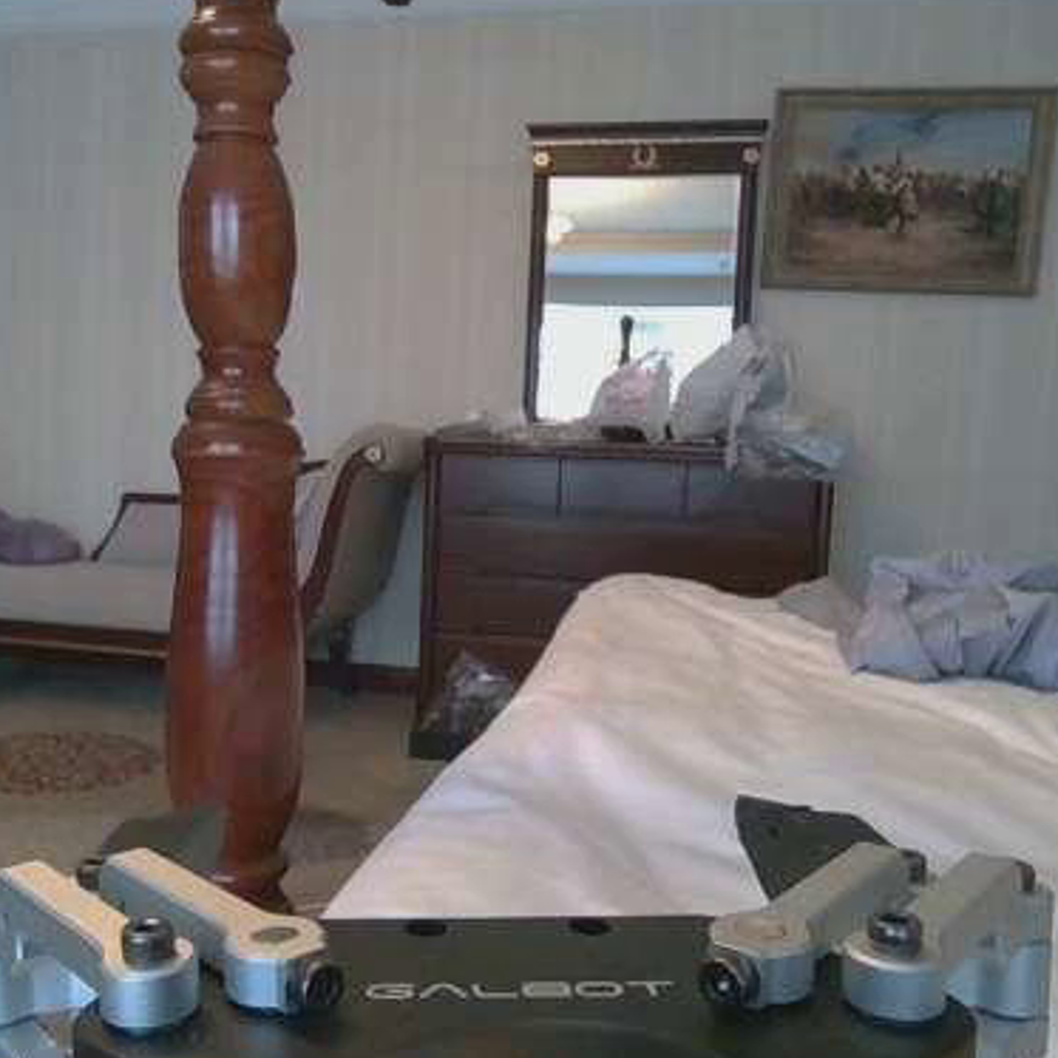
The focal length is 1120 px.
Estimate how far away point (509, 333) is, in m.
3.722
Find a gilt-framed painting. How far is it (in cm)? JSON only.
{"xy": [903, 188], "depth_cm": 342.8}
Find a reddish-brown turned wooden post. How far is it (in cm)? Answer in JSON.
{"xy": [234, 648], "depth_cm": 76.0}
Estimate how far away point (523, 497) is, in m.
3.276
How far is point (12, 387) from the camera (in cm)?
411.3
